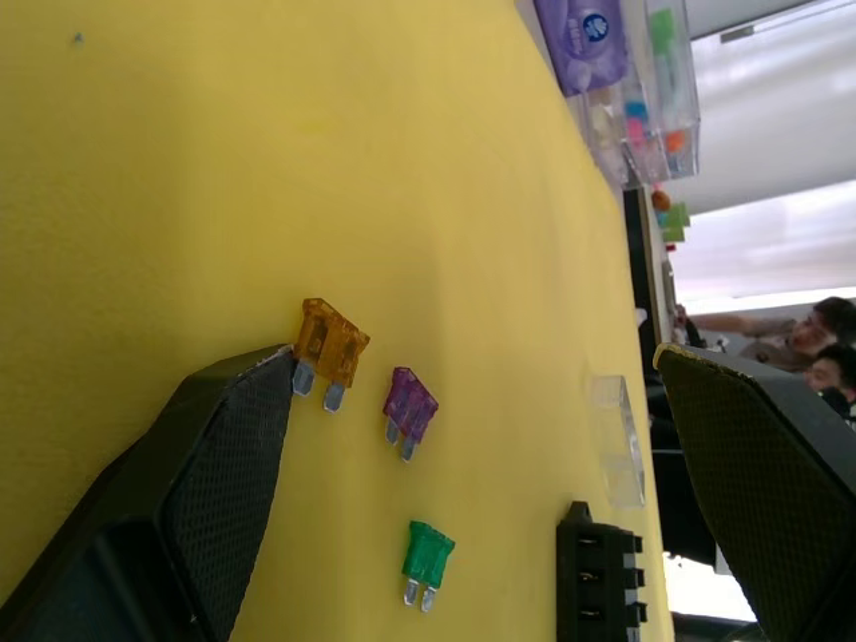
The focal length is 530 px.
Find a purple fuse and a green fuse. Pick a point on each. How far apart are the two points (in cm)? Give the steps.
Purple fuse: at (408, 404), depth ≈ 13.3 cm
Green fuse: at (428, 553), depth ≈ 13.3 cm
Gap in the image plane ≈ 3.8 cm
Depth gap = 13.3 − 13.3 = 0.0 cm
Straight-line distance = √(gap in the image plane² + depth gap²) = √(3.8² + 0.0²) = 3.8 cm
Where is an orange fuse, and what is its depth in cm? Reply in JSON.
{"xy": [329, 347], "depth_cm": 10.9}
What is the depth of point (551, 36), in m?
0.457
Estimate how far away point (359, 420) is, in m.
0.118
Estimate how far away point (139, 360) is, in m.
0.074
